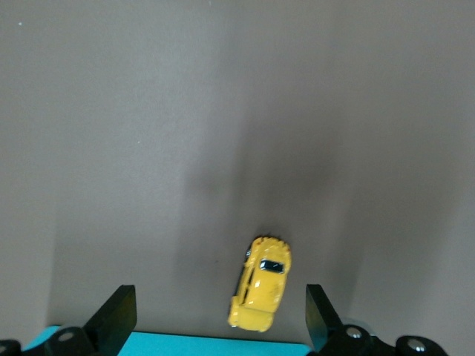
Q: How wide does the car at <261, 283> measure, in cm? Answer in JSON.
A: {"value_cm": 4.2}
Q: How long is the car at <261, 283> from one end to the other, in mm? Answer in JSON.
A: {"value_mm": 92}
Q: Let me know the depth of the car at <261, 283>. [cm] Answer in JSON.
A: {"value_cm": 26.4}
